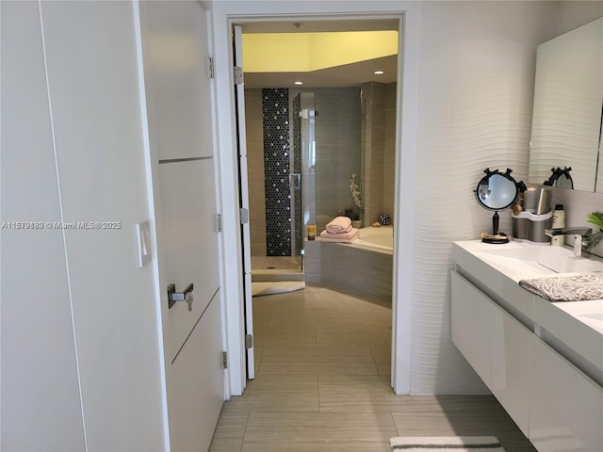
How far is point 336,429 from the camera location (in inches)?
88.0

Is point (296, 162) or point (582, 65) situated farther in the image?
point (296, 162)

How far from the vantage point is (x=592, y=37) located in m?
1.80

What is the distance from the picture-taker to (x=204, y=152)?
2.08 m

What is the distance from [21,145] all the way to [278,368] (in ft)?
7.70

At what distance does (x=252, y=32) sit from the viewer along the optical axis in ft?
8.21

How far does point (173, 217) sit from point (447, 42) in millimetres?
1615

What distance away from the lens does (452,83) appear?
7.28ft

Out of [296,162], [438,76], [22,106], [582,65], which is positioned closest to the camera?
[22,106]

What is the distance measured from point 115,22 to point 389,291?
131 inches

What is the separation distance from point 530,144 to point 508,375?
1.19 metres

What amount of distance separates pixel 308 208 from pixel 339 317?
1.74m

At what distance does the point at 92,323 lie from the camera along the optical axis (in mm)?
1020

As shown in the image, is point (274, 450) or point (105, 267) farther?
point (274, 450)

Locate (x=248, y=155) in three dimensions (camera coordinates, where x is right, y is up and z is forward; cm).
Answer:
(-64, 85, 523)

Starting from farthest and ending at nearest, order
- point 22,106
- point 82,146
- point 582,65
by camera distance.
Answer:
1. point 582,65
2. point 82,146
3. point 22,106

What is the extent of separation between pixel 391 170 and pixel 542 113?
110 inches

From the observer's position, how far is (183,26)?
5.72ft

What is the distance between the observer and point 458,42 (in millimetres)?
2186

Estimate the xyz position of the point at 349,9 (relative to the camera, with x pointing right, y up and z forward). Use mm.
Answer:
(238, 1083, 2164)

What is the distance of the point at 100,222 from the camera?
1.06 m

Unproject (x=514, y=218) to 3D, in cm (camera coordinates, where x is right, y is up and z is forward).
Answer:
(114, 4, 231)

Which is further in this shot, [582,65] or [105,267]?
[582,65]
